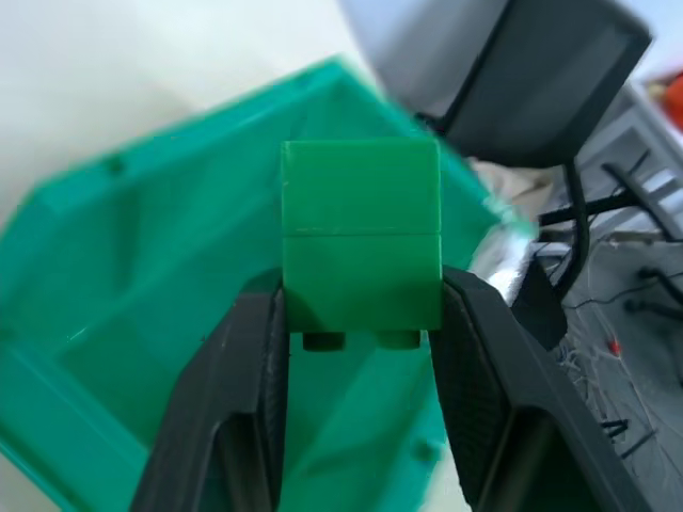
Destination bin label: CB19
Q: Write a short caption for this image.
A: Green toy bricks held in a black gripper over a green tray.
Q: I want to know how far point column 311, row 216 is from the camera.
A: 8.6 centimetres.
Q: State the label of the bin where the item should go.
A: CB19
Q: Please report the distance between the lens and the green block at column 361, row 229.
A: 8.6 centimetres.
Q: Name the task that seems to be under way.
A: Picking up or placing toy bricks
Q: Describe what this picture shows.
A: A black gripper holds green toy-brick pieces above a green tray, with a black chair and loose cables on the floor in the background.
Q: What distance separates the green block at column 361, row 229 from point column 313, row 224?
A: 1.0 centimetres.
